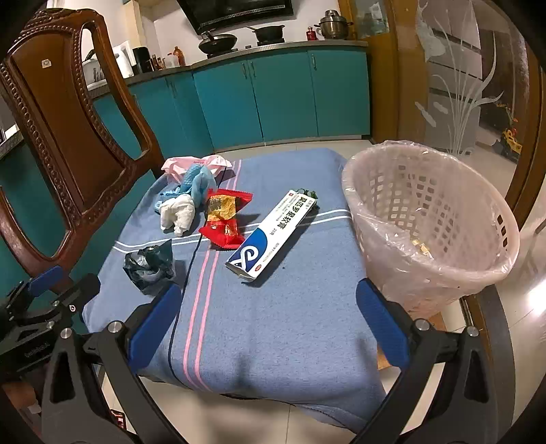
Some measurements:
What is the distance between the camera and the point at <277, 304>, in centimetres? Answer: 19.6 cm.
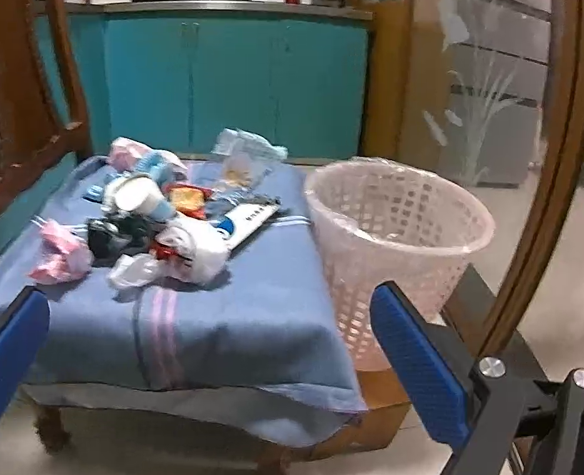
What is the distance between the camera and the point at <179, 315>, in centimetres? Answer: 37.1 cm.
